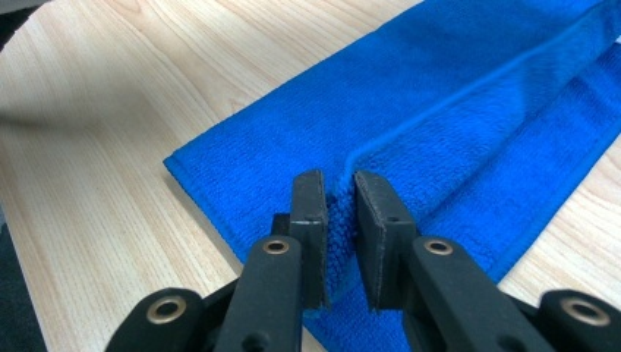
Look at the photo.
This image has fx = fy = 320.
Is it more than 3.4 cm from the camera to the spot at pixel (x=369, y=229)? Yes
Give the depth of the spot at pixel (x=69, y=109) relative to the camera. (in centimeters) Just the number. 19.8
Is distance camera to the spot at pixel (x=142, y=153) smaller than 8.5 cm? No
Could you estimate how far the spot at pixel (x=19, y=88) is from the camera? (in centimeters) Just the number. 21.0
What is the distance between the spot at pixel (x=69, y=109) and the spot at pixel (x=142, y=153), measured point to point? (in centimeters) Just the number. 6.7
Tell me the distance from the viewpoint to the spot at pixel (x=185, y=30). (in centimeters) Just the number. 24.2
